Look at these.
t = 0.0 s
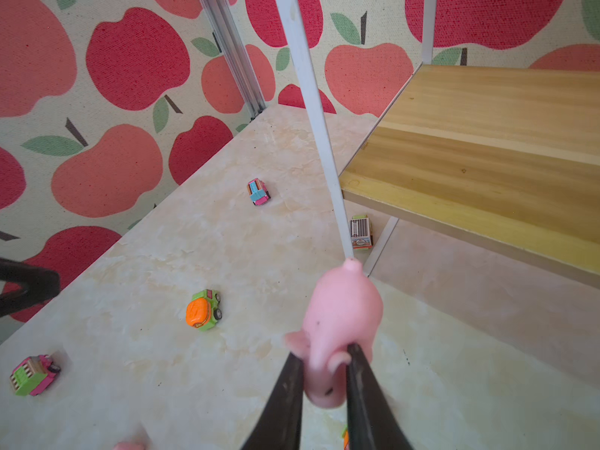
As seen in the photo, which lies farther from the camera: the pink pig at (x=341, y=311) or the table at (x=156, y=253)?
the table

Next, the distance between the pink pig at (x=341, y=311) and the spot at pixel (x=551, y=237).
13.3 cm

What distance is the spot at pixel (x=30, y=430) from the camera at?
34.1 cm

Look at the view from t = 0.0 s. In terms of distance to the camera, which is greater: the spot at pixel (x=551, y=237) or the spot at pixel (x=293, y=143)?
the spot at pixel (x=293, y=143)

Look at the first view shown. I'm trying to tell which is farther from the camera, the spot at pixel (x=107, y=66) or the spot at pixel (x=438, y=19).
the spot at pixel (x=107, y=66)

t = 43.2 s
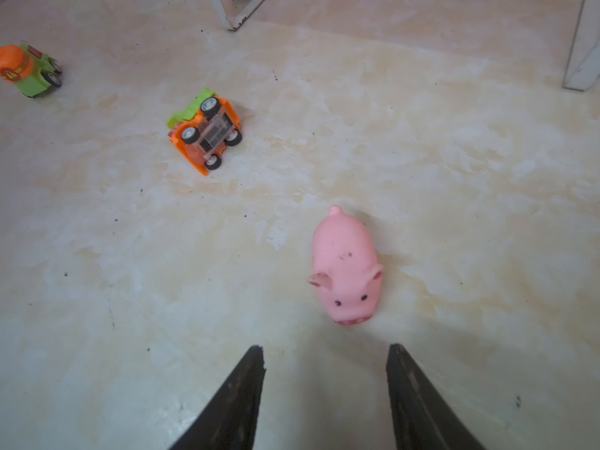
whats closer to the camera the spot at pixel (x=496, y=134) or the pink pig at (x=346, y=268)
the pink pig at (x=346, y=268)

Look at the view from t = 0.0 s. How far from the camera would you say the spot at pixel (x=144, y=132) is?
53.9 cm

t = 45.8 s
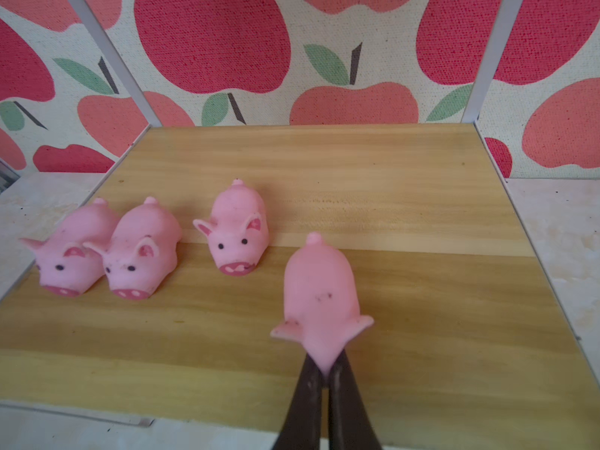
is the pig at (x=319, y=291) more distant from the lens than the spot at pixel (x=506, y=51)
no

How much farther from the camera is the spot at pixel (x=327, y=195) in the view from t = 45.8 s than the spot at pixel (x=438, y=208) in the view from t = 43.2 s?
3.5 cm

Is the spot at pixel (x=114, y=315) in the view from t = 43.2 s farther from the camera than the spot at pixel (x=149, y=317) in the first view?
no

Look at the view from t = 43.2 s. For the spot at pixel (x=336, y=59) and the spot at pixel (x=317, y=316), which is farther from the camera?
the spot at pixel (x=336, y=59)

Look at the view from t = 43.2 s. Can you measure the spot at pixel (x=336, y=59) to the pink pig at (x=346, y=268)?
17.1 cm

